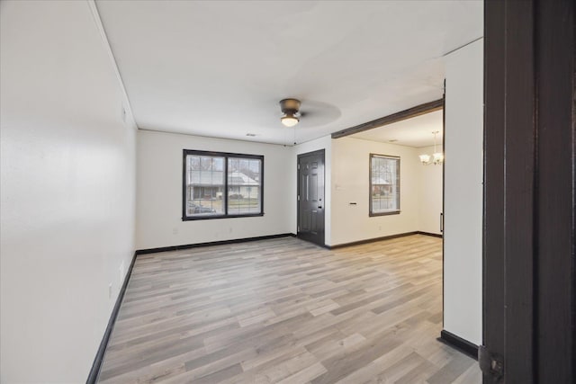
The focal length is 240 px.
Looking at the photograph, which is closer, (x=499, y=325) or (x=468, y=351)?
(x=499, y=325)

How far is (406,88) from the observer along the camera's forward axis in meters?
2.76

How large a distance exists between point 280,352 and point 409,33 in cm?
262

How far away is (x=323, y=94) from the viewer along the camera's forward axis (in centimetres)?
294

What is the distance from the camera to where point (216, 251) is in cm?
491

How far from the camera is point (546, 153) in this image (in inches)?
15.0

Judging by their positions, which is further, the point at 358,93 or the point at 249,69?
the point at 358,93

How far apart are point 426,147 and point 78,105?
23.5 feet

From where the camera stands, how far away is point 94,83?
5.41 feet

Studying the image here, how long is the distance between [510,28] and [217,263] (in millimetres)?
4325

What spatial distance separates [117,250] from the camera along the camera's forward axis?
2545 mm

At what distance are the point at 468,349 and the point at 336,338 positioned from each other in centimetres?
103

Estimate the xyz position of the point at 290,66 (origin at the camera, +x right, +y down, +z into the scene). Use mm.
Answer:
(21, -1164, 2275)

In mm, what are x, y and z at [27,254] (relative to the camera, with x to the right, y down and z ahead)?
(-946, 229, 888)

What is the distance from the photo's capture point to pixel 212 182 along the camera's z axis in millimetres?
5445

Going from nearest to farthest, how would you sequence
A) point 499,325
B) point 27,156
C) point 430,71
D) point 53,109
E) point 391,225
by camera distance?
1. point 499,325
2. point 27,156
3. point 53,109
4. point 430,71
5. point 391,225

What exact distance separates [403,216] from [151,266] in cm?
578

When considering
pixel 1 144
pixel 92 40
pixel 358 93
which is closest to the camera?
pixel 1 144

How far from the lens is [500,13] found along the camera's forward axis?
0.45 meters

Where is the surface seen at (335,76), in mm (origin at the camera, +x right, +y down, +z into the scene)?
(479, -1169, 2480)

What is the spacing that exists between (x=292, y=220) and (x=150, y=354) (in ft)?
15.0

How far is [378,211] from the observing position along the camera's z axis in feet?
19.3

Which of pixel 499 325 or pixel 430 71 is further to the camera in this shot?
pixel 430 71
